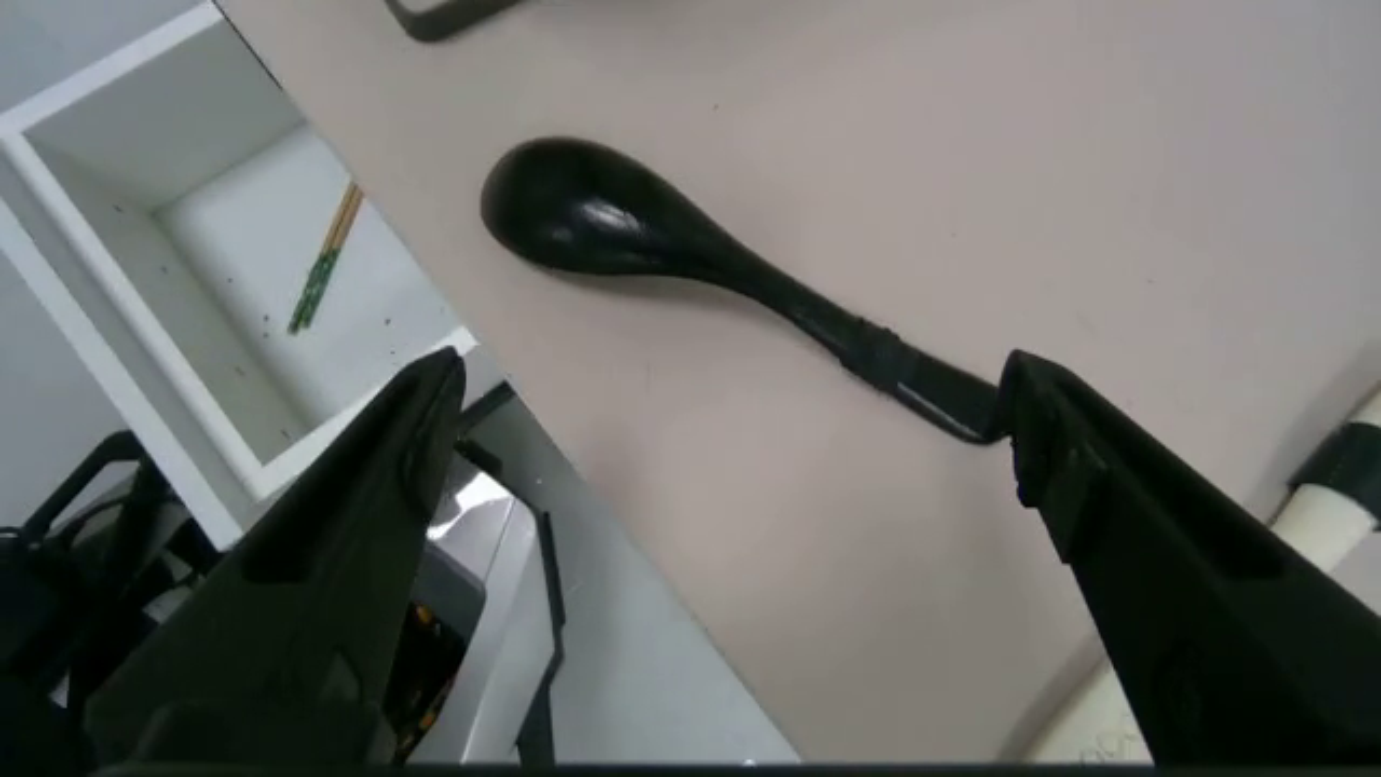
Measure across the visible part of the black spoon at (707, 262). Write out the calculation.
Real span: about 13.1 cm
Opposite edges: (492, 173), (925, 352)
Span in the image = sqrt((925 - 492)^2 + (352 - 173)^2) = 469 px
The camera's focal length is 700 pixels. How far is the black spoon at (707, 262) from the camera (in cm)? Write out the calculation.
Depth = focal length * real span / span in the image = 700 * 13.1 / 469 = 19.6 cm
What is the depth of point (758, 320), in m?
0.205
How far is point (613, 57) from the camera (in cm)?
21.4
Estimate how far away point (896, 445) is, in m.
0.205
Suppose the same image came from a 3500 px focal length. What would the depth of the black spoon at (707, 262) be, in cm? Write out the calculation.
Depth = focal length * real span / span in the image = 3500 * 13.1 / 469 = 97.8 cm
